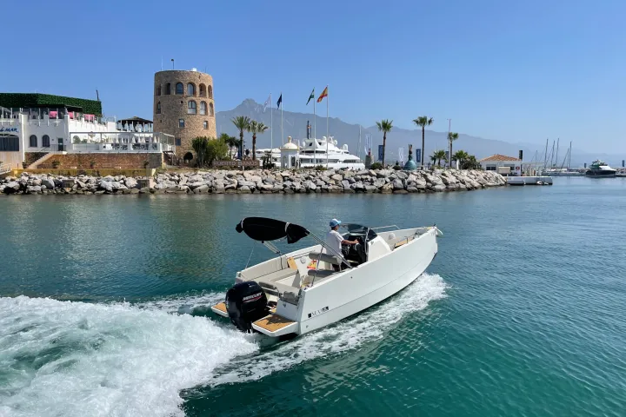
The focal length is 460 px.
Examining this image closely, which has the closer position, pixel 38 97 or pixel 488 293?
pixel 488 293

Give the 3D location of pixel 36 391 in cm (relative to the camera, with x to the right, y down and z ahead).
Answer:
(-489, 324, 812)

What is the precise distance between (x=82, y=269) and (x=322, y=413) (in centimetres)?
1338

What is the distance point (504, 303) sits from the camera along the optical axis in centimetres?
1444

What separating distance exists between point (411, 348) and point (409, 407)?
2.56m

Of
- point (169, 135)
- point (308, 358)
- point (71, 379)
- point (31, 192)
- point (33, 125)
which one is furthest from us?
point (169, 135)

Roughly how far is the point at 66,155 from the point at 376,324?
198 feet

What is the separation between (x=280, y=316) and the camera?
11062mm

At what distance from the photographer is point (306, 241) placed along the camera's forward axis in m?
23.9

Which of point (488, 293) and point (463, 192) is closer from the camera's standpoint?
point (488, 293)

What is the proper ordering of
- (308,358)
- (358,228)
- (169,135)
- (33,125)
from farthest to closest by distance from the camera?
(169,135) > (33,125) > (358,228) > (308,358)

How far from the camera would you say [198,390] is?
8.66 m

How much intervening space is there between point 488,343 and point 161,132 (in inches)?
2637

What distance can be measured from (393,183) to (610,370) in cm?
5474

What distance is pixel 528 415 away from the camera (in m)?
8.32

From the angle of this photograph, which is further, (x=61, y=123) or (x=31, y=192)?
(x=61, y=123)

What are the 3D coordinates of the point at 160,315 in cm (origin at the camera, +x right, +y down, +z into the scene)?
(-373, 263, 1120)

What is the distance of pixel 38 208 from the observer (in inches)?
1480

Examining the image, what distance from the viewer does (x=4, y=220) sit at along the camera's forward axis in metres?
31.3

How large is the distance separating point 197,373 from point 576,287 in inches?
544

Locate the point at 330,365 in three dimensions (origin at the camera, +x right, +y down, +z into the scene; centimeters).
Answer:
(39, 342, 999)

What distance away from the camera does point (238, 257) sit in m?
20.3

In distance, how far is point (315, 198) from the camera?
5191cm
